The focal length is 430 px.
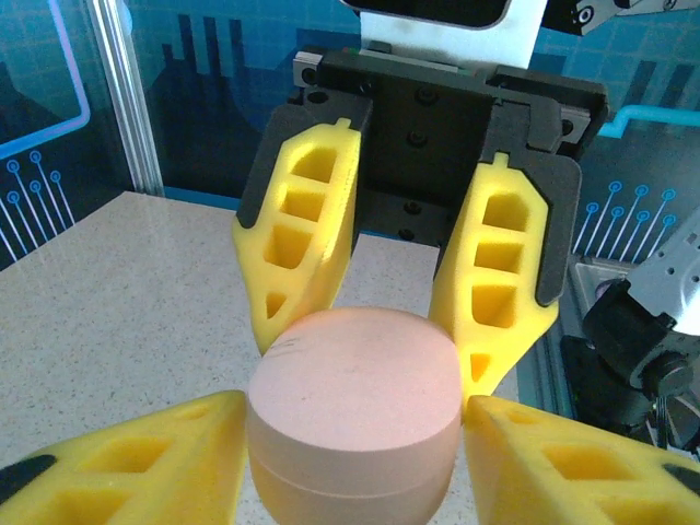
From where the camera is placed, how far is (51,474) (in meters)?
0.058

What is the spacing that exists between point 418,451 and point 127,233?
72.8 cm

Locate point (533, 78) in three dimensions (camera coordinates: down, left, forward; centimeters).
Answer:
(-5.3, -5.3, 12.2)

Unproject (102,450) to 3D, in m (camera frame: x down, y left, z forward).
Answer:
(0.029, 0.038, 0.065)

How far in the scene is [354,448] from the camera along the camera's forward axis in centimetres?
6.1

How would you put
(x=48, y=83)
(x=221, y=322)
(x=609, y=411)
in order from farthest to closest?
(x=48, y=83) → (x=221, y=322) → (x=609, y=411)

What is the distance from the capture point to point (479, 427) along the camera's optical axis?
82mm

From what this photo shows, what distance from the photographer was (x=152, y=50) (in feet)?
2.277

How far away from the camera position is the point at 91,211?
73.2cm

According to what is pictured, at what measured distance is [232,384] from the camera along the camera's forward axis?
18.04 inches

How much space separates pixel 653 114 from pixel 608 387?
1.269 ft

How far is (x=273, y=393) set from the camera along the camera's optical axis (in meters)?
0.072

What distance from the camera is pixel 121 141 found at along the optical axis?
2.510 feet

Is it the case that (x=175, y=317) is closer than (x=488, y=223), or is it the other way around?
(x=488, y=223)

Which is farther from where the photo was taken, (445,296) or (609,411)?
(609,411)

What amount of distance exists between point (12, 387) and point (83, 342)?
0.253 feet

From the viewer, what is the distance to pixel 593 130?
0.126 metres

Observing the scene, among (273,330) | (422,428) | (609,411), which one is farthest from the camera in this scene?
(609,411)

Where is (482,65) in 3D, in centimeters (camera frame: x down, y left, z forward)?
(-6.0, -4.1, 13.0)

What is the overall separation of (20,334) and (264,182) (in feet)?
1.804

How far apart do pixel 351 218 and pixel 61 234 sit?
0.721m

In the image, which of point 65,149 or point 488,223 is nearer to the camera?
point 488,223

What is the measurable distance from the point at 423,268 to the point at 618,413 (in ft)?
1.024
